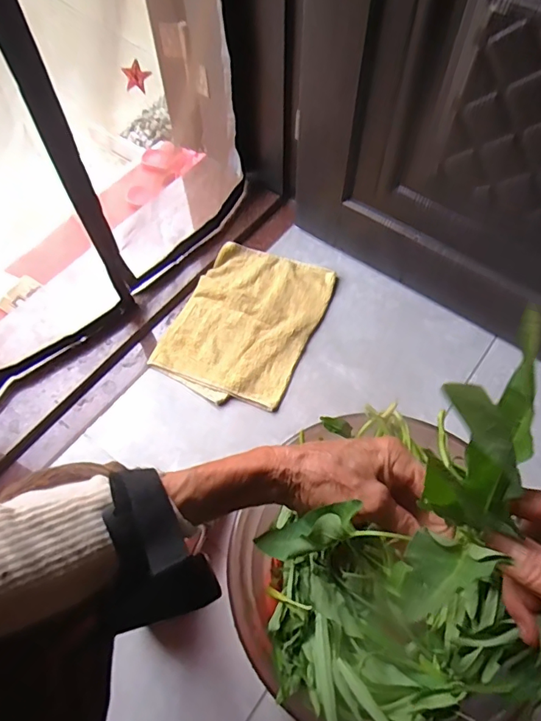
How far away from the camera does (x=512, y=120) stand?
24.64 inches

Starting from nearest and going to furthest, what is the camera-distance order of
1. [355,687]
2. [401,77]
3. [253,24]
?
1. [355,687]
2. [401,77]
3. [253,24]

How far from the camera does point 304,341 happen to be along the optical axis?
2.944ft

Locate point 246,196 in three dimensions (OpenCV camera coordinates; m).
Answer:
(-0.053, -0.364, 1.076)

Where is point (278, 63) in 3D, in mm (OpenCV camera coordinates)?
(15, -525, 856)

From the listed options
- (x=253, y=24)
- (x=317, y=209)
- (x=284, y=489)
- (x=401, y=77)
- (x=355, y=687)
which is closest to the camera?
(x=284, y=489)

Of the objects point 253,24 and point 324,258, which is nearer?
point 253,24

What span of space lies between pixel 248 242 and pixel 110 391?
0.423 metres

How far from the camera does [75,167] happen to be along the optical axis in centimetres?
69.2

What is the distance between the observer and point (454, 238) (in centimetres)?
81.2

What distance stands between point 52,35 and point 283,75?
42.7cm

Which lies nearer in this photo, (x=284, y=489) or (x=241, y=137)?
(x=284, y=489)

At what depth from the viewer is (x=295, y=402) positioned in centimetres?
84.0

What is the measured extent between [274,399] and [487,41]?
1.903 feet

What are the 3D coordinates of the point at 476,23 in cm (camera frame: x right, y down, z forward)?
(24.5, -40.2, 57.7)

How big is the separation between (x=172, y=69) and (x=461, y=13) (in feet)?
2.131

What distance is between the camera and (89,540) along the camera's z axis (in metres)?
0.270

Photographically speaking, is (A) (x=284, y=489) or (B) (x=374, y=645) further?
(B) (x=374, y=645)

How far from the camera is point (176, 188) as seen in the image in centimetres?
112.6

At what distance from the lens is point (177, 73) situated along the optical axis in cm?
102.8

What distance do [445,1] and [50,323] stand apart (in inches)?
30.94

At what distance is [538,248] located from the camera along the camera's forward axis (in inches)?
28.50

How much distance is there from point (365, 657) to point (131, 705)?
0.357m
